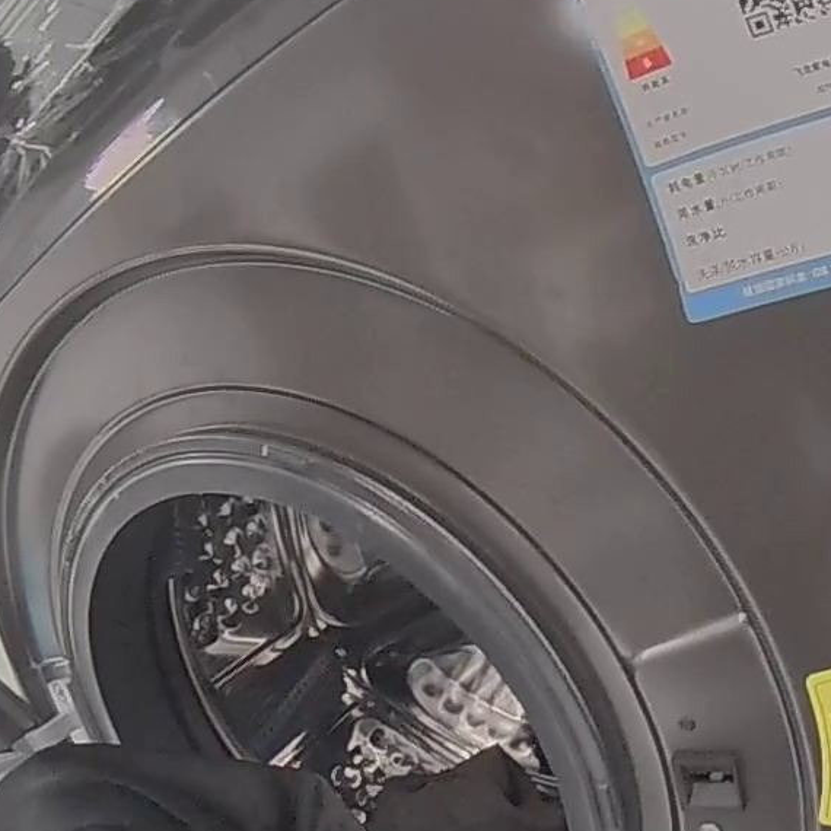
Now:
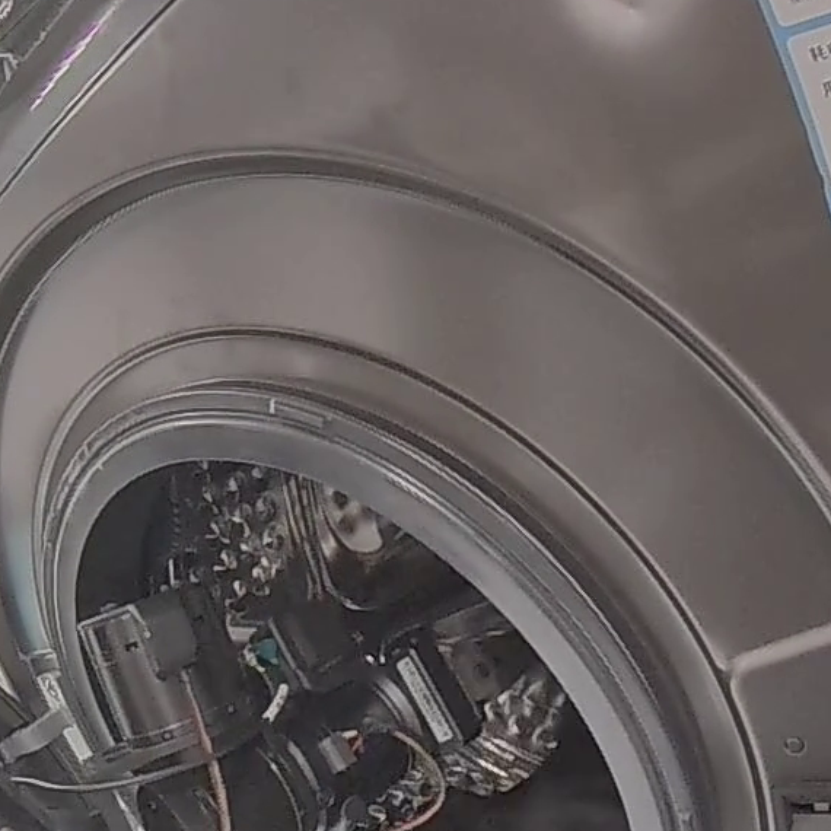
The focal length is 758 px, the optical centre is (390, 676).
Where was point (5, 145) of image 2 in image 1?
[39, 223]
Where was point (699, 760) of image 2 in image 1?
[616, 742]
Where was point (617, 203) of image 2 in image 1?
[529, 300]
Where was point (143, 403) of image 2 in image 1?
[152, 444]
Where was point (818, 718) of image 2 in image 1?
[705, 701]
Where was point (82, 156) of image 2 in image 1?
[106, 237]
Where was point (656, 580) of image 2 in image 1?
[571, 592]
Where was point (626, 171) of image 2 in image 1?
[535, 276]
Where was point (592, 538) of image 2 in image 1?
[520, 559]
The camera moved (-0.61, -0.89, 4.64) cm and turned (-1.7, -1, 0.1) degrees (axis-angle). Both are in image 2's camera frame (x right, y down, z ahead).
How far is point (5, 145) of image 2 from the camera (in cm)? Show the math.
Match in image 1: (39, 223)
Lens distortion: too large to triangulate
Depth by eye ≈ 19.9 cm
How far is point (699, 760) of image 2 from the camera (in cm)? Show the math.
Match in image 1: (616, 742)
Lens distortion: too large to triangulate
Depth by eye ≈ 19.8 cm
